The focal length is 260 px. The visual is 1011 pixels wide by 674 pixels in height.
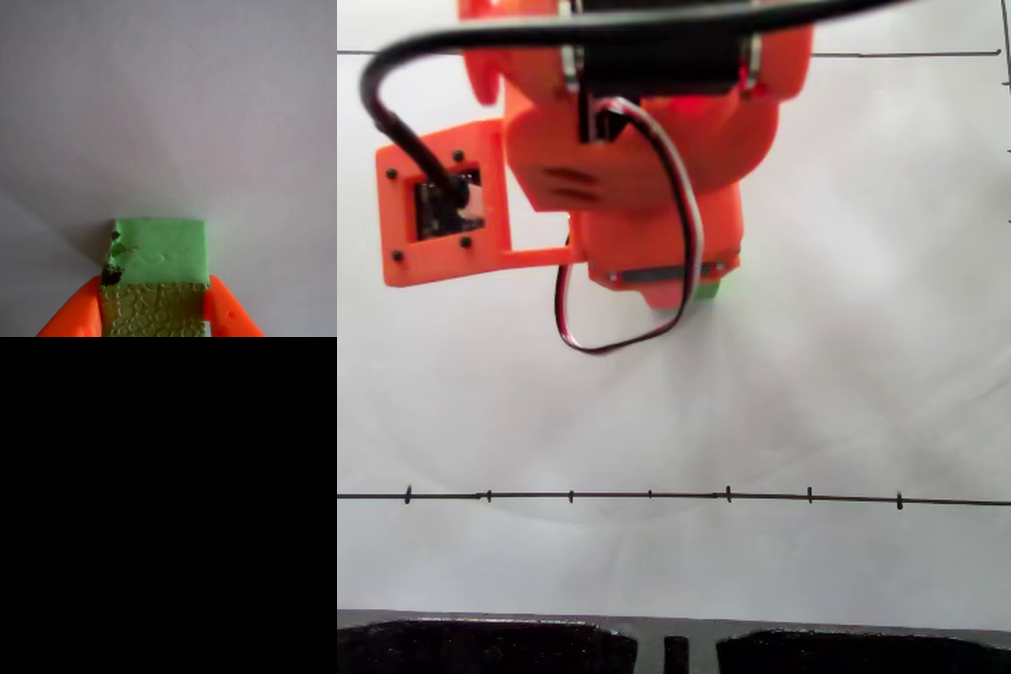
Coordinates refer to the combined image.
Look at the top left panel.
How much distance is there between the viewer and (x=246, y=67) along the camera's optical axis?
0.091 metres

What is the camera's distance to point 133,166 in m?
0.107

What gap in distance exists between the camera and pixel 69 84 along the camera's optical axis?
94mm

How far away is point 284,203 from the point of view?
0.114m

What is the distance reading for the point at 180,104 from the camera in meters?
0.096

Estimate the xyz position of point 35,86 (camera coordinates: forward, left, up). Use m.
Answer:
(0.094, 0.045, 0.028)

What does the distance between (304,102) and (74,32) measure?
84 mm

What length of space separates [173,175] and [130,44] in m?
0.050

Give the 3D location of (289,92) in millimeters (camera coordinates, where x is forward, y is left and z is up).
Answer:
(95, -45, 28)

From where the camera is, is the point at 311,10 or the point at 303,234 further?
the point at 303,234

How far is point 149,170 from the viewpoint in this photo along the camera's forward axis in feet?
0.352

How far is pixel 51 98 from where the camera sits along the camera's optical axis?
9.6cm

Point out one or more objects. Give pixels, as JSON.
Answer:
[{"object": "green block", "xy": [161, 252]}]

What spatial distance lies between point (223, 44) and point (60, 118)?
63 millimetres

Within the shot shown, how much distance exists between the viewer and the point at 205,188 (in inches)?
4.35

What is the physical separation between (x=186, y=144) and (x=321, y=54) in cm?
5.8
